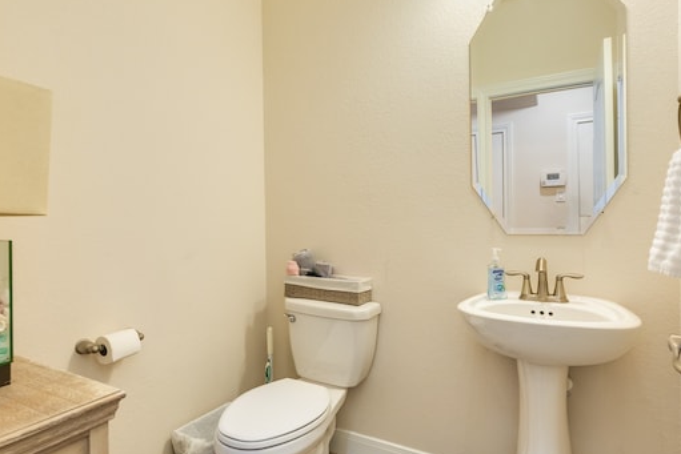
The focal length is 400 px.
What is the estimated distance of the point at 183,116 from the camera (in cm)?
163

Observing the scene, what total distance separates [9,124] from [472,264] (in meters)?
1.46

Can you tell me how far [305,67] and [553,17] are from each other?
1.08 m

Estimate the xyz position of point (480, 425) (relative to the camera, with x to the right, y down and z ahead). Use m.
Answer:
(0.56, 0.79, 1.58)

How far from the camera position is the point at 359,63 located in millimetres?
1815

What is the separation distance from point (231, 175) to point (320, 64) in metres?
0.69

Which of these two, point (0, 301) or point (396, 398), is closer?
point (0, 301)

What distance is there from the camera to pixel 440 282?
5.40ft

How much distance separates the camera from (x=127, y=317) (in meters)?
1.43

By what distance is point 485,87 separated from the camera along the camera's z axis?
1563 mm

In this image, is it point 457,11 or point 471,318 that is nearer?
point 471,318

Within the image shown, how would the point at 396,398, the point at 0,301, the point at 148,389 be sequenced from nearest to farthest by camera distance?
the point at 0,301
the point at 148,389
the point at 396,398

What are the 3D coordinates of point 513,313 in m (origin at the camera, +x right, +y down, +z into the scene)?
(0.61, 0.30, 1.39)

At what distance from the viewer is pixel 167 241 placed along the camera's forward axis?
1.57m

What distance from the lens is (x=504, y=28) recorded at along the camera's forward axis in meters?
1.53

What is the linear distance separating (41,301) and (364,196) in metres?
1.25

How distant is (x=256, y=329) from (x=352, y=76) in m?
1.34

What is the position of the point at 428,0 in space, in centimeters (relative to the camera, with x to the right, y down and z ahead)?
(37, -95, 165)

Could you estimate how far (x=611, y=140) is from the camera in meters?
1.37

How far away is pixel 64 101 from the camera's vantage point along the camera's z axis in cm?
125

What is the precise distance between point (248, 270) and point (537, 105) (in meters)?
1.47

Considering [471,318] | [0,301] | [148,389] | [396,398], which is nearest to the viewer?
[0,301]

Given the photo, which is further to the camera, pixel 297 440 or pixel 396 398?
pixel 396 398
